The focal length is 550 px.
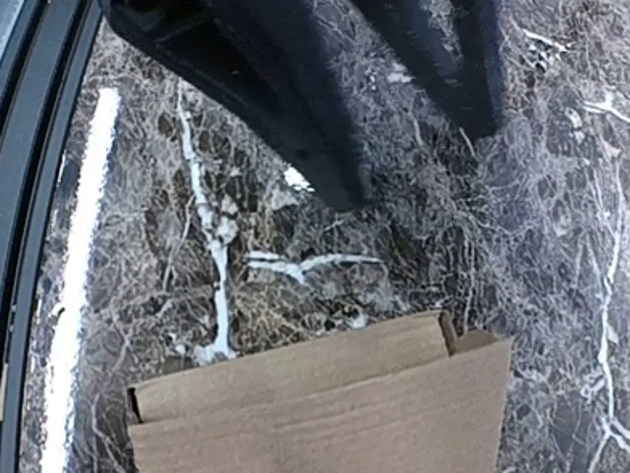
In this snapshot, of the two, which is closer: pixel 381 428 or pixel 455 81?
pixel 455 81

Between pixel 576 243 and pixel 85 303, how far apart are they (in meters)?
0.292

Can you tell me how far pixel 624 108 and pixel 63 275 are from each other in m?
0.407

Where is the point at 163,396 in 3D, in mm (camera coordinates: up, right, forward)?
(-47, -45, 154)

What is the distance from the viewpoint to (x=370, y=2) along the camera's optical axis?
0.137m

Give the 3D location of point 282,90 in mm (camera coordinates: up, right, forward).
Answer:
(27, -6, 99)

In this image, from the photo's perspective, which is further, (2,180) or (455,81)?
(2,180)

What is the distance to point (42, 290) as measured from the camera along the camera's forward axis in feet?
0.851

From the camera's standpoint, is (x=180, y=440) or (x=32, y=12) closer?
(x=180, y=440)

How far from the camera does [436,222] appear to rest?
1.024 feet

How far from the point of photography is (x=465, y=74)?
0.121 metres

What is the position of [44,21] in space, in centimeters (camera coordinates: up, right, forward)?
(14.1, -17.6, 31.1)

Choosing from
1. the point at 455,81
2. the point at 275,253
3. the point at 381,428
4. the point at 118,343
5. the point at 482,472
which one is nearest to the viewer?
the point at 455,81

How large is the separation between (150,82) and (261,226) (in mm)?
111

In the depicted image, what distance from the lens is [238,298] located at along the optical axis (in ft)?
0.909

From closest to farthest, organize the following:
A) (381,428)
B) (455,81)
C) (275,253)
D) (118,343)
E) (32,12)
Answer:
(455,81) → (381,428) → (118,343) → (275,253) → (32,12)

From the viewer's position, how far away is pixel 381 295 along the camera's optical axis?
291mm

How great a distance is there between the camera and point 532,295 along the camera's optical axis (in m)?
0.308

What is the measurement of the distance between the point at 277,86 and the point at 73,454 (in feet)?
0.722

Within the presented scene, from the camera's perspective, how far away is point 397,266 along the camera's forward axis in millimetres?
299

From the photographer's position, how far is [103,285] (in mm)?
266

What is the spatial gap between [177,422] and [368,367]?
0.064m

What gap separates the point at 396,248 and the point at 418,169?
0.174ft
